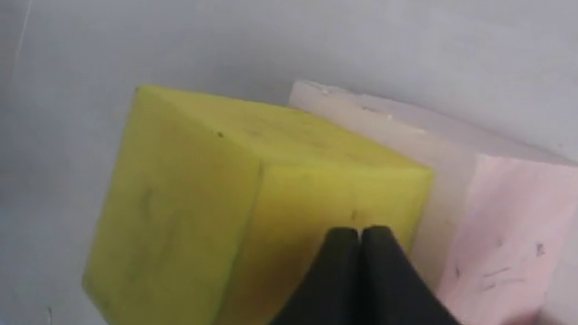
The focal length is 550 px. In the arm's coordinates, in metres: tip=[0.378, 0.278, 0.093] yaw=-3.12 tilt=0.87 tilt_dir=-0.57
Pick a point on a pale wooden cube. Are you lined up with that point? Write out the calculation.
Pale wooden cube: at (504, 199)
Spot straight below the gripper: (463, 250)
Offset right in the picture ≈ 0.005 m
Offset up in the picture ≈ 0.014 m
Picture right, in the arm's axes = (cos(yaw), sin(yaw)) = (cos(-3.12), sin(-3.12)) = (-1.000, -0.022)
Picture up, in the arm's axes = (-sin(yaw), cos(yaw)) = (0.022, -1.000)
Move = offset right × picture right + offset up × picture up = 0.005 × (-1.000, -0.022) + 0.014 × (0.022, -1.000) = (-0.005, -0.014) m
Goal = tip + move = (0.378, 0.278) + (-0.005, -0.014) = (0.373, 0.264) m
Distance to move = √((-0.005)² + (-0.014)²) = 0.015 m
Lined up (within 0.02 m)? 0.015 < 0.02, so yes
